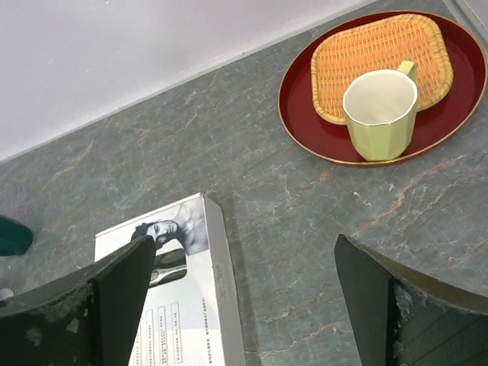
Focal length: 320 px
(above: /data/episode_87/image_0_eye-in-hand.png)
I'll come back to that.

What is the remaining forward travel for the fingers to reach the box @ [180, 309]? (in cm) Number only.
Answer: 8.3
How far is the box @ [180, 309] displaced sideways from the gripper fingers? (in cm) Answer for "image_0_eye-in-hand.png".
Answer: left 8.7
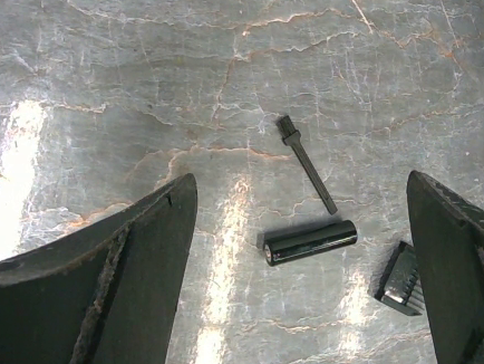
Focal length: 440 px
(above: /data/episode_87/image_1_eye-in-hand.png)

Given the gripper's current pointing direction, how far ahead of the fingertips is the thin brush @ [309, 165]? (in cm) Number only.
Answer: 9.8
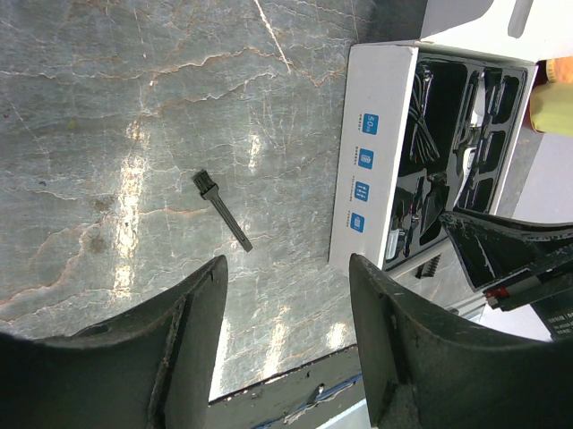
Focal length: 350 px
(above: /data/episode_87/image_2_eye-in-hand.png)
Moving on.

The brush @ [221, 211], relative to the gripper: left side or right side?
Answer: left
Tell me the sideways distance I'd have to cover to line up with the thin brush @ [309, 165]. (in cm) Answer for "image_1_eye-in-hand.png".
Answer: right 0.4
